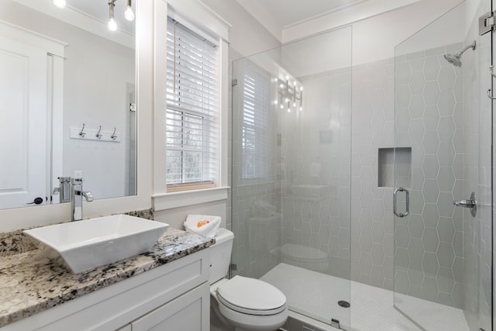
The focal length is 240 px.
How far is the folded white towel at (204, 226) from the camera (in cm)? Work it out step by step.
Edge pixels: (183, 224), (219, 227)
Actual span ≈ 25.3 cm
Apparent span = √((219 − 183)² + (227 − 224)²) = 36 px
Depth = focal length × actual span ÷ apparent span = 240 × 25.3 ÷ 36 = 168.7 cm
